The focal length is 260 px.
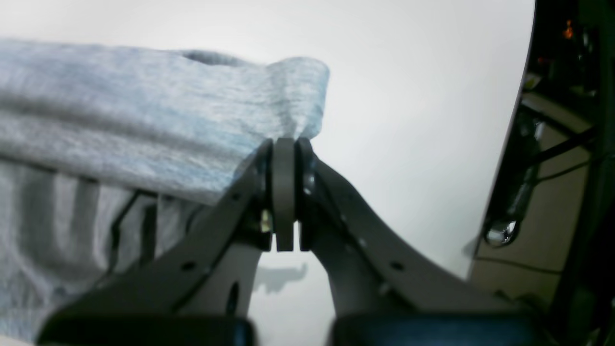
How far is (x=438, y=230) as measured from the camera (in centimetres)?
30.6

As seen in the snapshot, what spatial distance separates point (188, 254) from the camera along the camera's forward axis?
0.06 m

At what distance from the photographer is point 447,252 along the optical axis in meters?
0.32

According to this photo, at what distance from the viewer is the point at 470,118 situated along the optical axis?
0.992ft

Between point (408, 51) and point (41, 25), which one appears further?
point (408, 51)

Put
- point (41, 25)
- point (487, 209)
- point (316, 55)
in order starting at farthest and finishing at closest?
point (487, 209) → point (316, 55) → point (41, 25)

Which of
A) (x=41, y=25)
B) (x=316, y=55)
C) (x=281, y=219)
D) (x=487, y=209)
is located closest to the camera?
(x=281, y=219)

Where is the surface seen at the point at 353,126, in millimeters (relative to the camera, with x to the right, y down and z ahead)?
(42, -44, 244)

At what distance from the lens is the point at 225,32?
0.633ft

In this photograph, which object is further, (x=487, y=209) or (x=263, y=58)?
(x=487, y=209)

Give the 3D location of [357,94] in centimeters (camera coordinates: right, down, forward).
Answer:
(4.6, -7.2, 24.1)

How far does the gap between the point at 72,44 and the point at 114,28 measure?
26 millimetres

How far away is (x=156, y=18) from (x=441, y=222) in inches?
13.04

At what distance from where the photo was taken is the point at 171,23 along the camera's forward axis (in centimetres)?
17.9

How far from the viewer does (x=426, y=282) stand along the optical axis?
0.05 meters

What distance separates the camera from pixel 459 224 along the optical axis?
1.046ft

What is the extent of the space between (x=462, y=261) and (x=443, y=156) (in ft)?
0.47

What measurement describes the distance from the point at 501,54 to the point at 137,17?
37.1cm

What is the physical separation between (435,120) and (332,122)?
0.409 ft

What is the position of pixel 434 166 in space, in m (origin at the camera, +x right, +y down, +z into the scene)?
(0.140, -0.008, 0.290)

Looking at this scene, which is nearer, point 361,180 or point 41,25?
point 41,25

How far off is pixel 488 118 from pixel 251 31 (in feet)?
0.94

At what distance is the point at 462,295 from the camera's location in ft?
0.16
